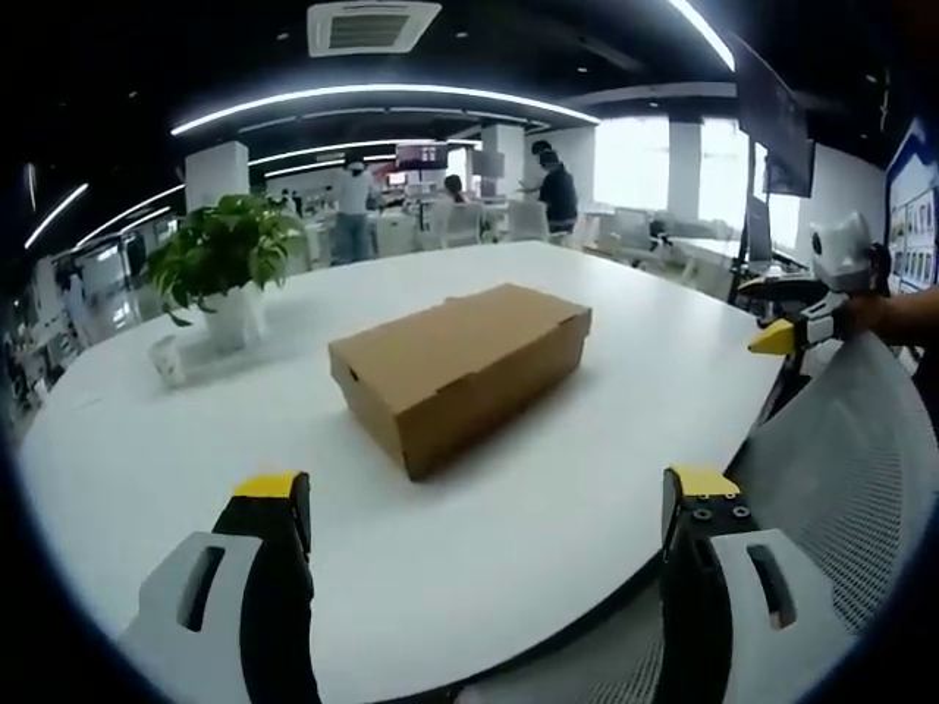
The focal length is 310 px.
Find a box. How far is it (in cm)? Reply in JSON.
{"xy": [435, 377], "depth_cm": 26.6}
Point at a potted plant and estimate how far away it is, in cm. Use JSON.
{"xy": [229, 248], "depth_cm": 39.6}
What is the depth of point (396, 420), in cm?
22.7
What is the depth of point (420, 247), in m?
3.265
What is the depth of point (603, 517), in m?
0.226
